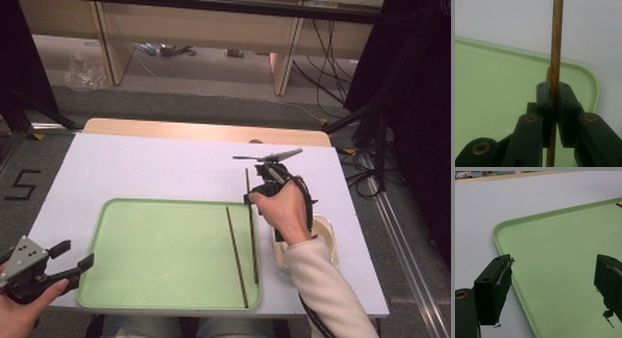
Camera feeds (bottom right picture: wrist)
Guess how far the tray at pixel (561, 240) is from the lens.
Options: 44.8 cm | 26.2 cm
26.2 cm
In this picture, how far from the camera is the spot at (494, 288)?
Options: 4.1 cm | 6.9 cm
6.9 cm
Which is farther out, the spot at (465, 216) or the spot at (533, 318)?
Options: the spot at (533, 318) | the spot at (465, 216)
the spot at (465, 216)
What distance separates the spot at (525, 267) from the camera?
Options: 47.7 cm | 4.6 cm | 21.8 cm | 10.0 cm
21.8 cm
